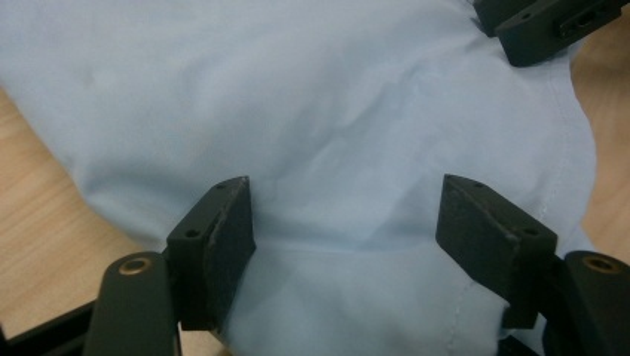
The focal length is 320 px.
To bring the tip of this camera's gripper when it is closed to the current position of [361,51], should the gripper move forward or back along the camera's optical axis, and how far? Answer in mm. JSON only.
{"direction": "forward", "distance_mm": 30}

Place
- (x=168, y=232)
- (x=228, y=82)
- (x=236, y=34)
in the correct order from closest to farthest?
(x=168, y=232), (x=228, y=82), (x=236, y=34)

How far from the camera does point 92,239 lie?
0.366 feet

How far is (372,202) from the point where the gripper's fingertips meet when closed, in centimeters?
1.6

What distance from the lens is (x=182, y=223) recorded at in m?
0.07

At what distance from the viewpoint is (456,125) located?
129 mm

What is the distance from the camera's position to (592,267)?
6.0 centimetres

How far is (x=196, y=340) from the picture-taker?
0.288ft

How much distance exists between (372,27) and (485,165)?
8.6cm

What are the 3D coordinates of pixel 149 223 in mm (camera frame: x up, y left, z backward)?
(-13, 47, -91)

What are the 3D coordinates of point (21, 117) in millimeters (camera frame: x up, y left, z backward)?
(26, 125, -136)

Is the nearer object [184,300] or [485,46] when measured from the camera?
[184,300]

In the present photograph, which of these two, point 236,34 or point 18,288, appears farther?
point 236,34

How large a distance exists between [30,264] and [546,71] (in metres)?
0.23

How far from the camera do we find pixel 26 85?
10.7 centimetres

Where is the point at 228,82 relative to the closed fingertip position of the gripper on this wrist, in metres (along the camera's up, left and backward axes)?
(0.041, 0.040, 0.000)

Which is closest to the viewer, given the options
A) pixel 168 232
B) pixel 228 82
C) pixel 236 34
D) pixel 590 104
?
pixel 168 232

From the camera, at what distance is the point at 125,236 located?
0.346 feet

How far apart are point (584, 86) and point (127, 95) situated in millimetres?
210

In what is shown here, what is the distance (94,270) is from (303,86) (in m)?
0.10

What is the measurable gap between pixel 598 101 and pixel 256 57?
0.551 feet

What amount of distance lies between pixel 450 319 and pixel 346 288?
1.03 inches

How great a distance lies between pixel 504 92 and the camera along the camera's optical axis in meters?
0.15

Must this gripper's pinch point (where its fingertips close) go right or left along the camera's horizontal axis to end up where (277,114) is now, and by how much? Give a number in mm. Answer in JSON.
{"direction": "left", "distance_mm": 22}

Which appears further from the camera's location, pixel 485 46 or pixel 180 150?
pixel 485 46

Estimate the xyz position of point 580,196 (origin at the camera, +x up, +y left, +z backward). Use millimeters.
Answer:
(-6, -91, -109)

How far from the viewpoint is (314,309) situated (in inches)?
3.20
